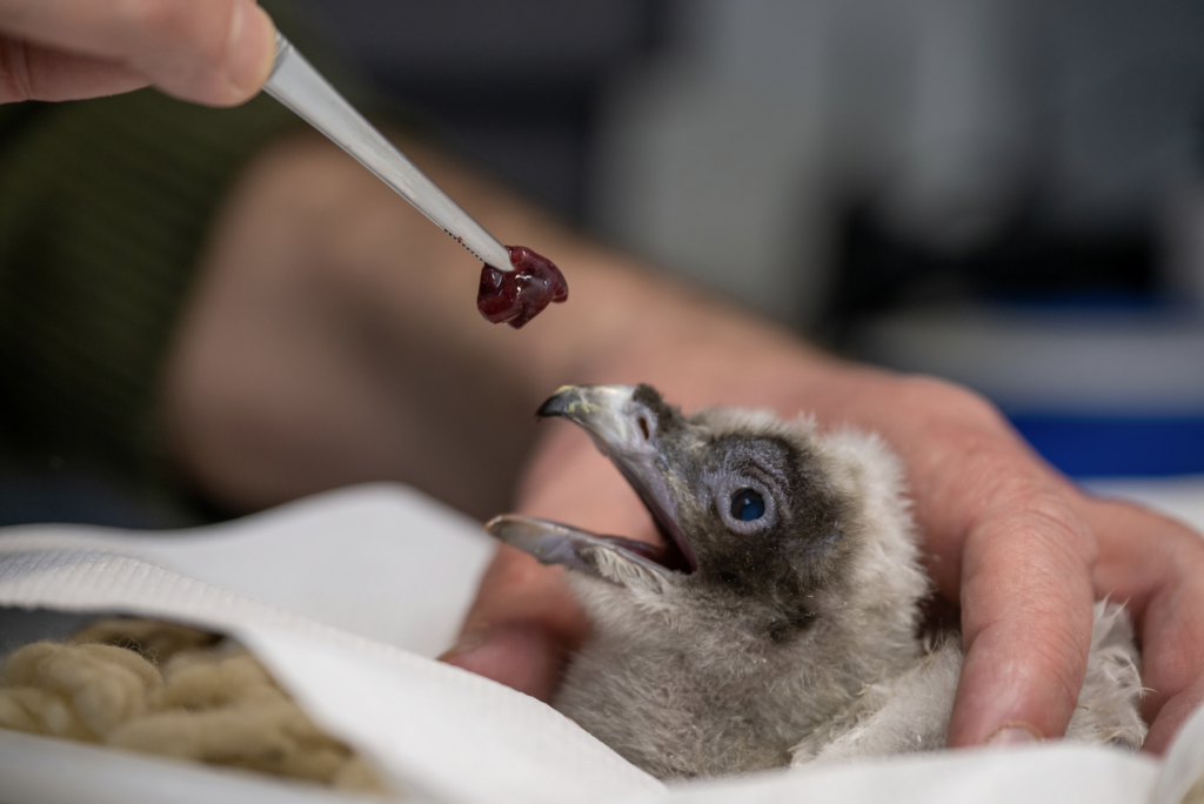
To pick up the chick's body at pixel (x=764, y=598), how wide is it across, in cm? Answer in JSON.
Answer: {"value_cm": 5.9}
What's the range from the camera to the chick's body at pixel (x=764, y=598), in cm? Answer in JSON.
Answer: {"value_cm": 24.4}
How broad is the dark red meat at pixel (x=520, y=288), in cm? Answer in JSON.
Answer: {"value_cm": 1.4}
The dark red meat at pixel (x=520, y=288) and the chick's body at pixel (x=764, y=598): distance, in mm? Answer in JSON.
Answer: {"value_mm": 65}
